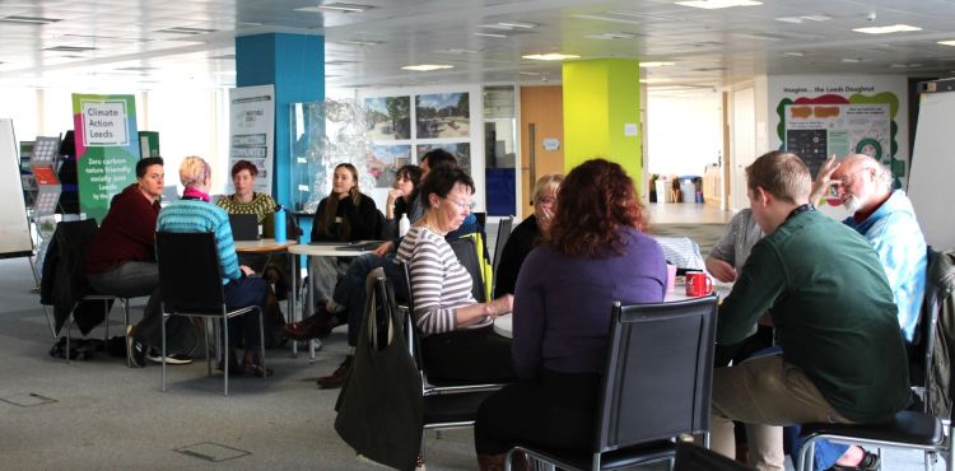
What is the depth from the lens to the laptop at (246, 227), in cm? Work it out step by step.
Opposite edges: (230, 225), (259, 225)
Actual size parallel to the image plane: about 20.1 cm
Apparent size = 259 - 230 = 29 px
Focal length: about 1150 px
Depth = focal length * actual size / apparent size = 1150 * 20.1 / 29 = 797.1 cm
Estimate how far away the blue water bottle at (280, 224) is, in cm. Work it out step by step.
Opposite edges: (279, 206), (280, 242)
Actual size parallel to the image plane: about 24.3 cm
Apparent size = sqrt((280 - 279)^2 + (242 - 206)^2) = 36 px
Depth = focal length * actual size / apparent size = 1150 * 24.3 / 36 = 776.2 cm
